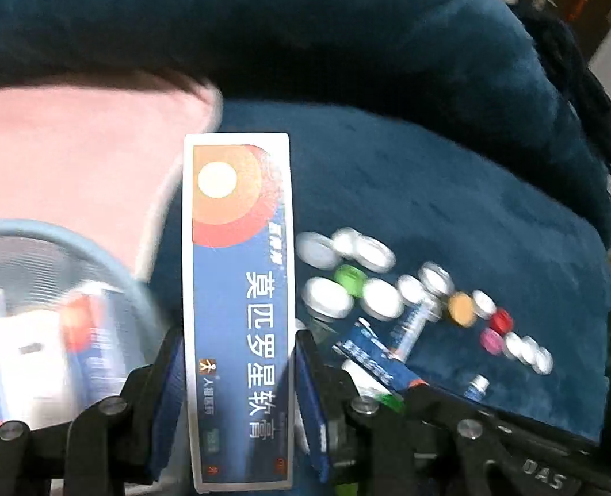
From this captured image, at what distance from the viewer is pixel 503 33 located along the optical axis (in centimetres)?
43.8

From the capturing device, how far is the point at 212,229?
110mm

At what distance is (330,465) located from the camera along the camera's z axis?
0.066m

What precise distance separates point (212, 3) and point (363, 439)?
0.450 m

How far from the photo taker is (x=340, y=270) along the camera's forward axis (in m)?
0.346

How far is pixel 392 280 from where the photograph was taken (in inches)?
14.70

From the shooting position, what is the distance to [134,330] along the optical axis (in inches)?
7.37

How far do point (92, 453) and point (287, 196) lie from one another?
0.094 m

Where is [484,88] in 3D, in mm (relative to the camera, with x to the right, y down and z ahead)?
(317, -265, 506)

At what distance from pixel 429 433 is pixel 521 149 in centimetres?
70.6

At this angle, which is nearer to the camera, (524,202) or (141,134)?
(141,134)

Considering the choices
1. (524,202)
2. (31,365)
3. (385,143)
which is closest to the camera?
(31,365)

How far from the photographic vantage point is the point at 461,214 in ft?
1.670

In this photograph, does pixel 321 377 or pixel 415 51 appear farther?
pixel 415 51

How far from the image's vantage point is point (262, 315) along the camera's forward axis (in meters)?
0.110

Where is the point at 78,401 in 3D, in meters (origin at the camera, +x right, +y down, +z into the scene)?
(-0.116, 0.083, 0.145)

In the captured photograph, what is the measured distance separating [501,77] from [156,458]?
65.9 centimetres

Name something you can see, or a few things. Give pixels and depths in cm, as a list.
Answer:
- pink sheet (14,154): 29.6 cm
- dark blue blanket (417,188): 50.4 cm
- long blue ointment box (239,303): 10.9 cm
